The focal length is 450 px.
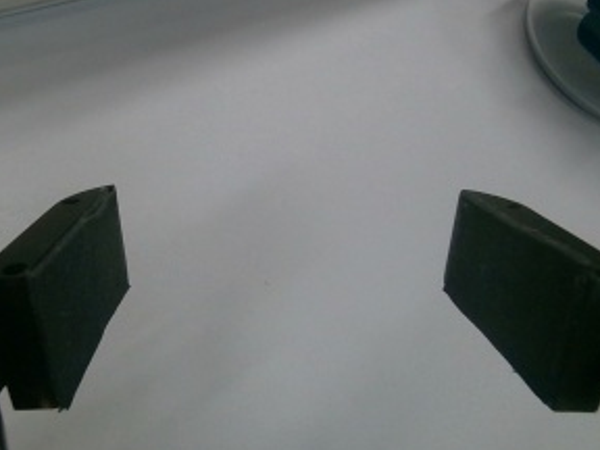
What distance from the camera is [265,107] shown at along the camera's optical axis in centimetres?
21.3

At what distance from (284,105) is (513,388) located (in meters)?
0.159

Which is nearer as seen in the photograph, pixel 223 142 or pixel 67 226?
pixel 67 226

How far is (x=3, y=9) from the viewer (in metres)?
0.179

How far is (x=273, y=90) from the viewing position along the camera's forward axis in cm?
21.9

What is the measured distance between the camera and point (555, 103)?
0.971 feet

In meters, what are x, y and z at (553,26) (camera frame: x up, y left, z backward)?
(0.138, -0.174, -0.330)

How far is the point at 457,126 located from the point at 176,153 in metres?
0.155

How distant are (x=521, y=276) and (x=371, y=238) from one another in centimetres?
11.4

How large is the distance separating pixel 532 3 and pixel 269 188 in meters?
0.267

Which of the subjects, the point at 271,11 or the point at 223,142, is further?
the point at 271,11

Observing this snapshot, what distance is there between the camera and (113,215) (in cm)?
9.8

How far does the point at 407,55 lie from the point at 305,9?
0.064 metres

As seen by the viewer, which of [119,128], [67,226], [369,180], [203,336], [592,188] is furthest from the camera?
[592,188]

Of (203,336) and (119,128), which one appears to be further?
(119,128)

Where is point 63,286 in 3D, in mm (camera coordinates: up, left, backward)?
(-11, 41, -75)

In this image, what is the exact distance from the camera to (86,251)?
8.5 cm

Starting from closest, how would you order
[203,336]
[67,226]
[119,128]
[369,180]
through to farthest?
[67,226], [203,336], [119,128], [369,180]

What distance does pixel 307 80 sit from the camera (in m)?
0.230

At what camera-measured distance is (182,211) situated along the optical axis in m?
0.175

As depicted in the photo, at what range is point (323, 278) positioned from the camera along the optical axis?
18.5 cm

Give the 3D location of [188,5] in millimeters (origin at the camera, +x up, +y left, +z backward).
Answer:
(111, 56, -223)

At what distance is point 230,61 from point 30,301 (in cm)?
17.6
